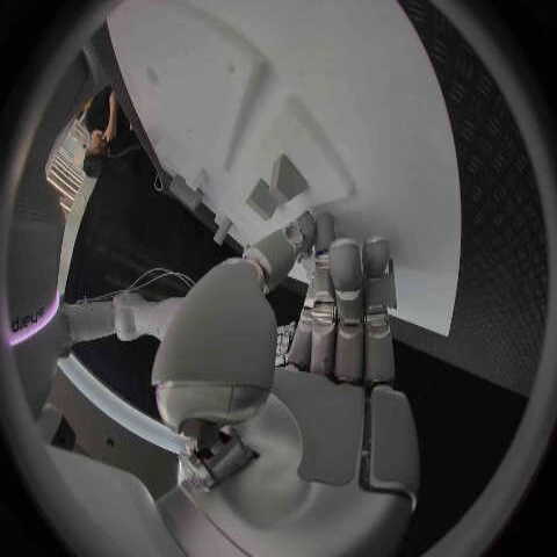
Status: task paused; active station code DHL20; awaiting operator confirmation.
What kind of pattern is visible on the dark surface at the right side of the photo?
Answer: A raised tread-plate pattern
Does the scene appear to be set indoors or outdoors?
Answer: Indoors
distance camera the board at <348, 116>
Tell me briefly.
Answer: About 2.0 in from the camera.
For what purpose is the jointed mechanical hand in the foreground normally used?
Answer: Grasping and manipulating objects
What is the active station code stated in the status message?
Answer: DHL20
